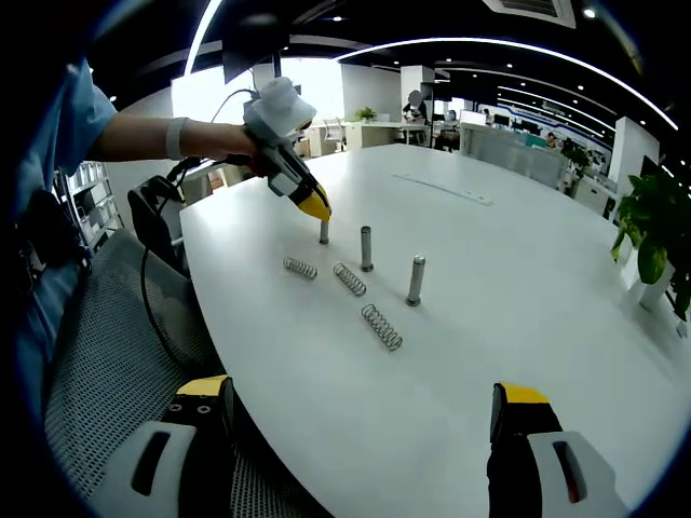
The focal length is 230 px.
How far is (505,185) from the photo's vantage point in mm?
604

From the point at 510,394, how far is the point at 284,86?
31.8 centimetres

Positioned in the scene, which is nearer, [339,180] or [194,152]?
[194,152]

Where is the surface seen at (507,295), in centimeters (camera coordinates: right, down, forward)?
(19.2, 2.6, 24.3)

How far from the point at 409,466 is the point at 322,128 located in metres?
4.671

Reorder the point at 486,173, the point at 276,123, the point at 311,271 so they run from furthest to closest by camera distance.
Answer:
the point at 486,173, the point at 311,271, the point at 276,123

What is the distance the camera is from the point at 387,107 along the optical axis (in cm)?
396.4

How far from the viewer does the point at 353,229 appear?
0.376 metres

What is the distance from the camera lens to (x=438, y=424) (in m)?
0.143

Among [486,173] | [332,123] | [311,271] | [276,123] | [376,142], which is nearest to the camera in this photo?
[276,123]

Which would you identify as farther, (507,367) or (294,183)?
(294,183)

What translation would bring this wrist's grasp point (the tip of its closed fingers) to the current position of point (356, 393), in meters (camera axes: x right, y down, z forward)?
(-0.003, 0.036, 0.046)

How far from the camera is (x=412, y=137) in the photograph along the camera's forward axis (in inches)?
129.31

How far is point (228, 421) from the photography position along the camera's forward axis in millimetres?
68

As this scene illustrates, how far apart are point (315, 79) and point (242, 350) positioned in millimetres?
4878

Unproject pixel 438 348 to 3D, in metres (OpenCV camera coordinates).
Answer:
(0.078, 0.070, 0.199)

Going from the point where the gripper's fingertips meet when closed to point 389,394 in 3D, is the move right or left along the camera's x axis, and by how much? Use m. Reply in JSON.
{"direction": "right", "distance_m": 0.023}

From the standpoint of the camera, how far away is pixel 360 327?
8.84 inches

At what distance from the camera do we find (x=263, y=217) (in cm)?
44.2

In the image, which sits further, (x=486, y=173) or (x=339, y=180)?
(x=486, y=173)

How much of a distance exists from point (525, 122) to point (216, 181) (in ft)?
20.757

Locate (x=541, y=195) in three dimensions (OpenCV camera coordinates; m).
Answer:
(0.638, -0.271, 0.561)

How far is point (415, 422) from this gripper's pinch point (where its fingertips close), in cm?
7.2

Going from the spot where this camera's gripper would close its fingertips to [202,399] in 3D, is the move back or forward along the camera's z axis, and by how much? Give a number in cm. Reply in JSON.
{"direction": "back", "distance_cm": 5.4}

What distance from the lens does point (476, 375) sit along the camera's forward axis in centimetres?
17.2

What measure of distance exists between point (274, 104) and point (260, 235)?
24.0cm

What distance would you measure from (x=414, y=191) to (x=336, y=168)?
0.324m
